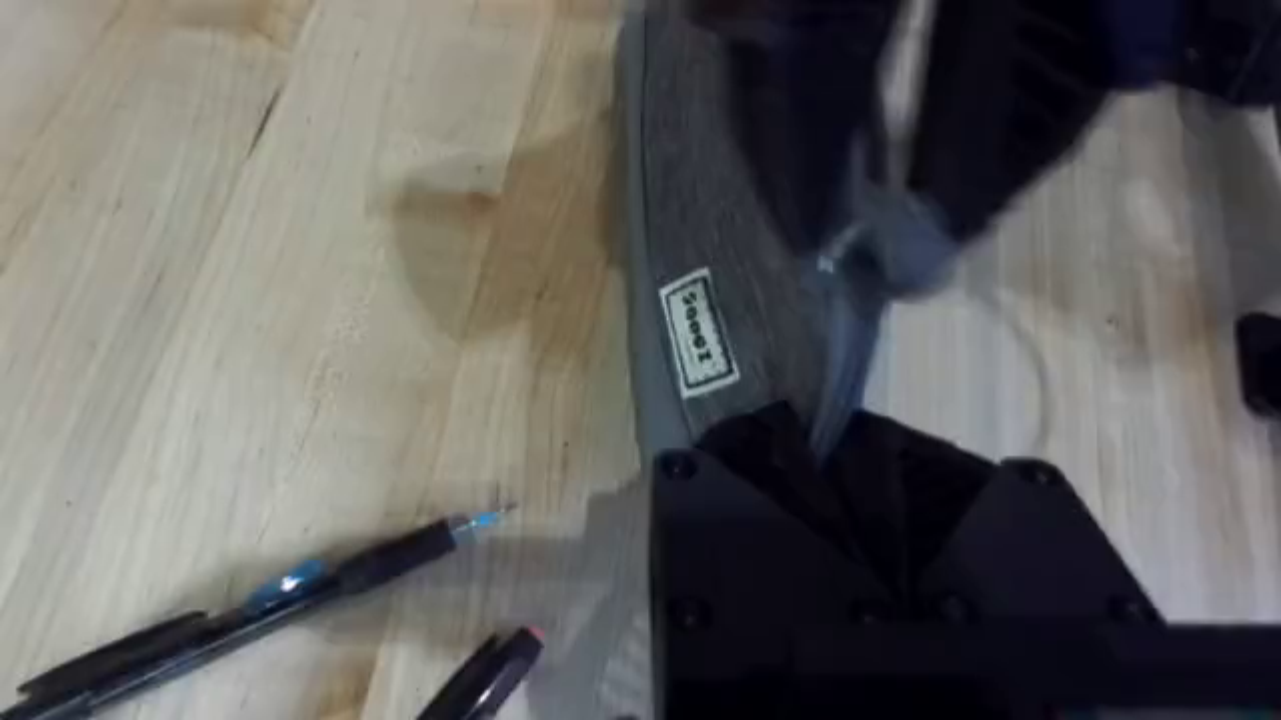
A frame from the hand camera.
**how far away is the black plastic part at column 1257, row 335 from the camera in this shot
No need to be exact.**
The distance from the camera to the black plastic part at column 1257, row 335 is 31 cm.

